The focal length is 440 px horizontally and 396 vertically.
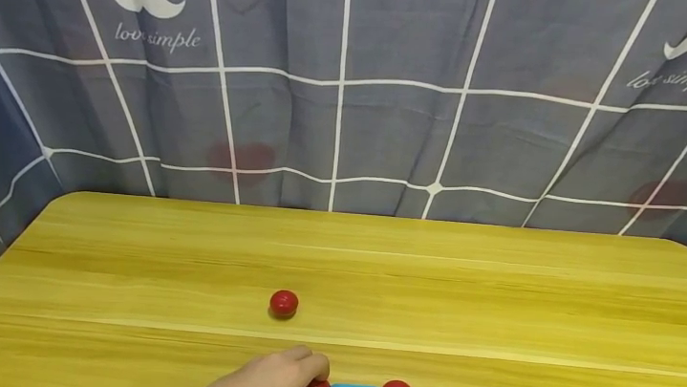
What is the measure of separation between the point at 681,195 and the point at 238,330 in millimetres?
652

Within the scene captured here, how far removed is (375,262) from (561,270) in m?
0.27

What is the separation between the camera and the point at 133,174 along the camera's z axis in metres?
0.70

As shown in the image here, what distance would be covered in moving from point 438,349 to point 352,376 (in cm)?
11.4

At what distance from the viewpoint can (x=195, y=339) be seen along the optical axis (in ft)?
1.61

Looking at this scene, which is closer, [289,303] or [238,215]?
[289,303]

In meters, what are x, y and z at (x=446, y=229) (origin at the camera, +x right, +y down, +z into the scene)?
(0.160, 0.064, 0.691)

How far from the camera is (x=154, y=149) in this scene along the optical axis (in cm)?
64.8

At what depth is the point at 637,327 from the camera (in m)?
0.56

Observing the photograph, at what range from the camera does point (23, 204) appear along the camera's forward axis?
0.62m

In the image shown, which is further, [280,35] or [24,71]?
[24,71]

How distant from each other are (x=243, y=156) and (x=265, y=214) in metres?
0.10

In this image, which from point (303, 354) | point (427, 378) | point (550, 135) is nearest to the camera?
point (303, 354)

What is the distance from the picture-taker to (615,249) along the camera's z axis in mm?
685

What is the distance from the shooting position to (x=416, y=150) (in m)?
0.63

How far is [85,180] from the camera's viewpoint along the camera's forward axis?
0.70 meters

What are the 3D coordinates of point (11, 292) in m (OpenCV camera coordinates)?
(-0.412, 0.135, 0.521)

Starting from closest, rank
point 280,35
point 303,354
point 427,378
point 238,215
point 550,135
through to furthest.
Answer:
point 303,354 → point 427,378 → point 280,35 → point 550,135 → point 238,215

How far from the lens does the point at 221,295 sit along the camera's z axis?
1.779 ft

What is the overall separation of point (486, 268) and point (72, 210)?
0.62 m

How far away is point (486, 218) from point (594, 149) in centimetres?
18.1

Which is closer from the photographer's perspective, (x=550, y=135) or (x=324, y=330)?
(x=324, y=330)

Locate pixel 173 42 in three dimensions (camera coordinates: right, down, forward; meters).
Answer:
(-0.199, -0.193, 0.529)
